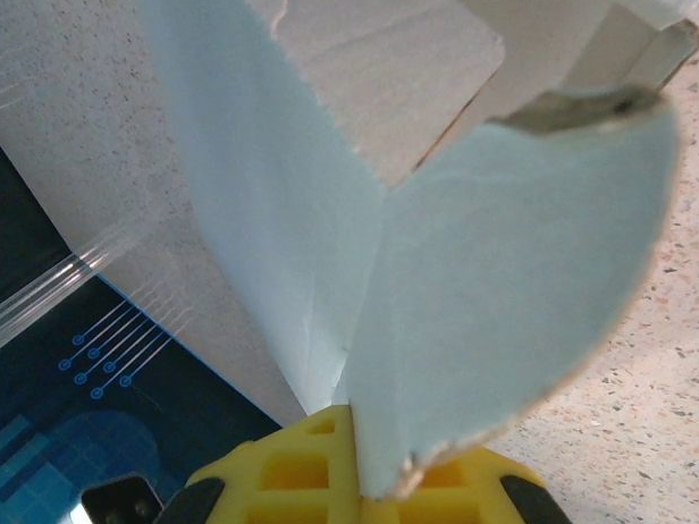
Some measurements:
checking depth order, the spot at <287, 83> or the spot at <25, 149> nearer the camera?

The spot at <287, 83>.

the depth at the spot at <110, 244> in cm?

Approx. 53.0 cm.

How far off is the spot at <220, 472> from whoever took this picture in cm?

Approx. 6.5 cm.

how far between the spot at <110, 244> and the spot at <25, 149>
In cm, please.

Approx. 12.9 cm.

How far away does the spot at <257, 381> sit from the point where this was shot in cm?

Approx. 55.9 cm.

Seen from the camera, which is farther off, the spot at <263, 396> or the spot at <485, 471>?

The spot at <263, 396>.

